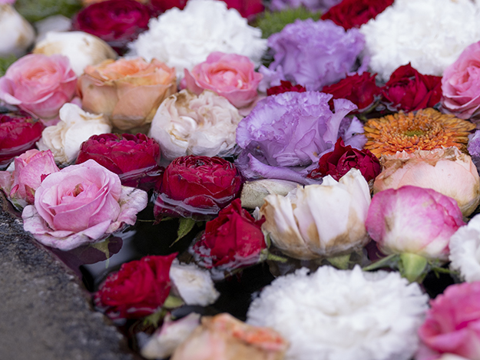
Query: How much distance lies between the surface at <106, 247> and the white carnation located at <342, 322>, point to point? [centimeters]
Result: Around 15.2 cm.
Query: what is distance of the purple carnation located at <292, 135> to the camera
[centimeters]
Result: Around 62.9 cm.
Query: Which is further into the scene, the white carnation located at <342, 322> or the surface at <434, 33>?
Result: The surface at <434, 33>.
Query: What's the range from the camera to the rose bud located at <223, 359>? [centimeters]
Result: Around 51.2 cm.
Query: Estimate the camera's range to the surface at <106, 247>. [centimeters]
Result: Around 61.4 cm.
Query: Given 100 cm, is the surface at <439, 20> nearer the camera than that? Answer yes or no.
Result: Yes.
